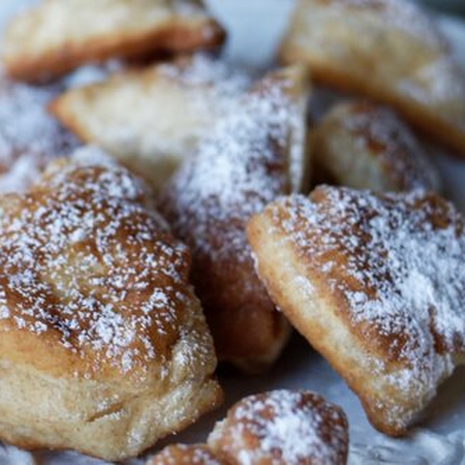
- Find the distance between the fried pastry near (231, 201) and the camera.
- The fried pastry near (231, 201) appears at a camera distance of 391 millimeters.
